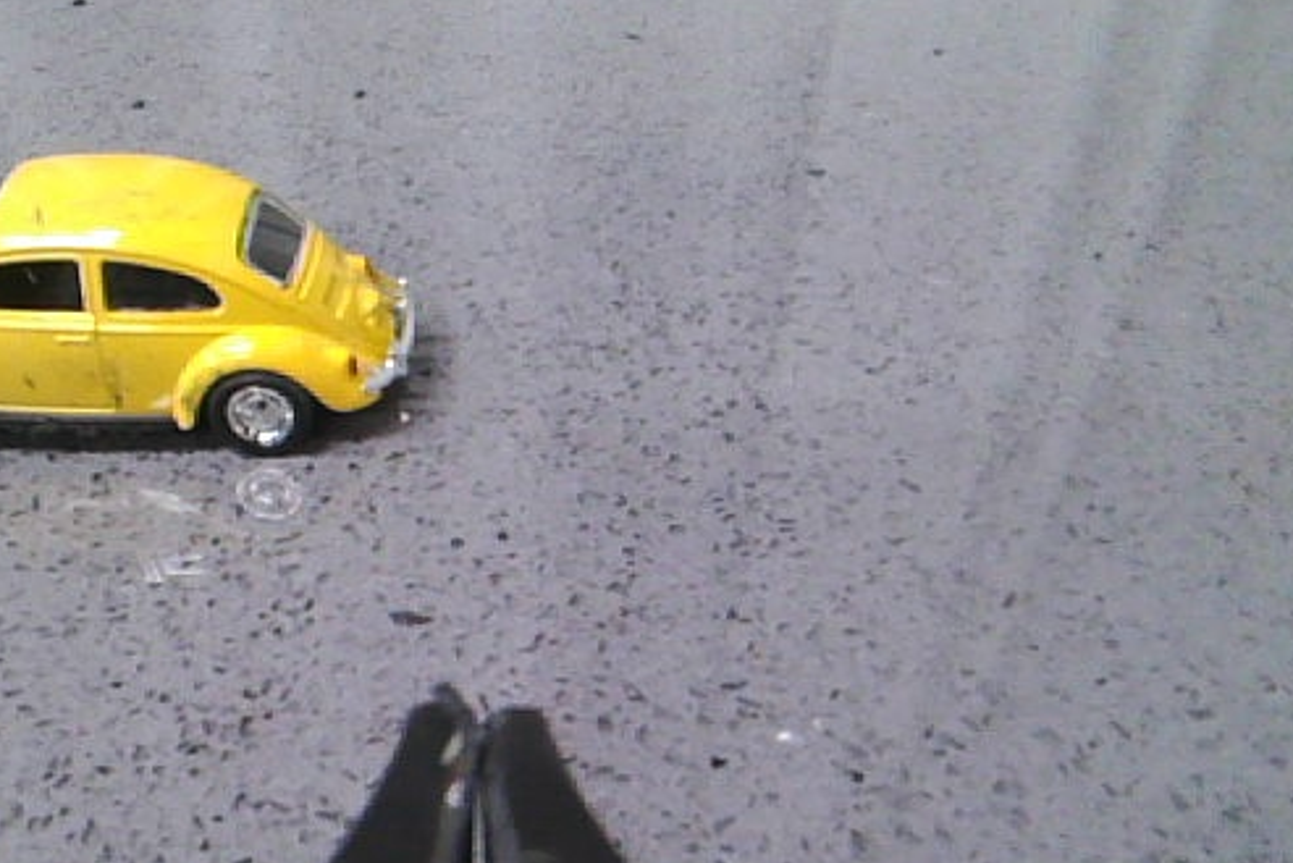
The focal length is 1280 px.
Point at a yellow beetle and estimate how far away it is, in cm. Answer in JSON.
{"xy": [98, 308], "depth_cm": 21.6}
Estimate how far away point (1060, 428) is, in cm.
23.4
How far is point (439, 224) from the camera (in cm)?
30.0
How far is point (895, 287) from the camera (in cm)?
27.6
